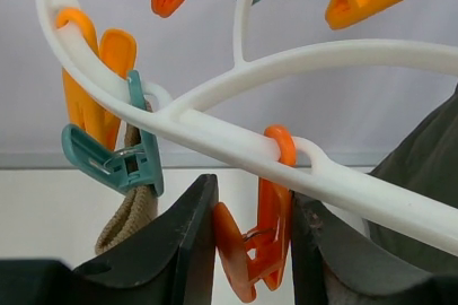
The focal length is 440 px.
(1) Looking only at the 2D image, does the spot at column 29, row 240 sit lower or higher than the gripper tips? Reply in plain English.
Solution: In the 2D image, the spot at column 29, row 240 appears lower than the gripper tips.
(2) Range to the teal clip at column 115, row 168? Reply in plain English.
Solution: Roughly 15.1 centimetres from the viewpoint.
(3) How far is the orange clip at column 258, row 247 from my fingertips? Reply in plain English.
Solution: Distance is 2.0 centimetres.
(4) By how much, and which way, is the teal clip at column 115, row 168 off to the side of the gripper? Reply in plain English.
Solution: Estimate: 4.6 centimetres left.
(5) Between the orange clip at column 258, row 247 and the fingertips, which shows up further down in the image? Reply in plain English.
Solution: In the image, the orange clip at column 258, row 247 appears further down.
